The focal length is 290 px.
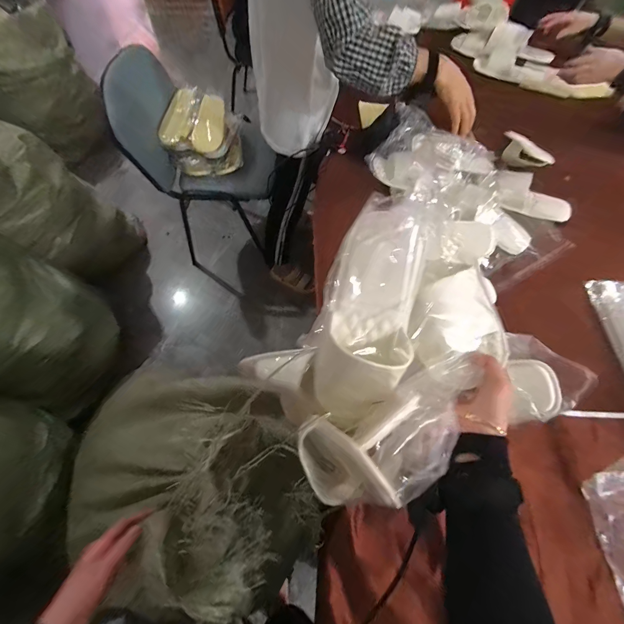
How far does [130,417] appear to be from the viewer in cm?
82.3

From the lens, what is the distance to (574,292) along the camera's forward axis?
64.2 cm

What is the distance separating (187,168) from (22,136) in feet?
1.807

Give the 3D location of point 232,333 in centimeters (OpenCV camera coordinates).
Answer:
(-40.5, 10.9, 148.9)

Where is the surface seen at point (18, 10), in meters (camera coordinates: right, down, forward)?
(-1.453, -1.493, 1.441)

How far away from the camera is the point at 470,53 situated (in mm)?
1070

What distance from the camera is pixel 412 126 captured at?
76.5 centimetres

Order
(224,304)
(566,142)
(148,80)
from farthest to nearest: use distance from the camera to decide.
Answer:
(224,304) > (148,80) > (566,142)

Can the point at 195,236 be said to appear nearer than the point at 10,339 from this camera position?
No

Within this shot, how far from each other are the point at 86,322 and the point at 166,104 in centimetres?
88.9

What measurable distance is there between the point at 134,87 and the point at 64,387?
1092mm

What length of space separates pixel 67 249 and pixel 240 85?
1825mm

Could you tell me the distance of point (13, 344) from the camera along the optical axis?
857 mm

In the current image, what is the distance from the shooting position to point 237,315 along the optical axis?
1.488 m

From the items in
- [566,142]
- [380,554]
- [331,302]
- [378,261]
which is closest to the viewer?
[378,261]

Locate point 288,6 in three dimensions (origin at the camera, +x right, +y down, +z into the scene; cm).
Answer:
(-5.2, -66.2, 63.0)

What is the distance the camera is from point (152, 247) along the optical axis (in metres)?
1.542

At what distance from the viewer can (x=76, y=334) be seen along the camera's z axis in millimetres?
995

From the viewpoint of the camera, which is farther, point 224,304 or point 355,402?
point 224,304

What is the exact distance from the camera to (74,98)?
1.738m

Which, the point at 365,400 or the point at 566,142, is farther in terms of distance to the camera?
the point at 566,142

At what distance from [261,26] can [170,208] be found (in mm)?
1161

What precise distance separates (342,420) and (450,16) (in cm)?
154.5
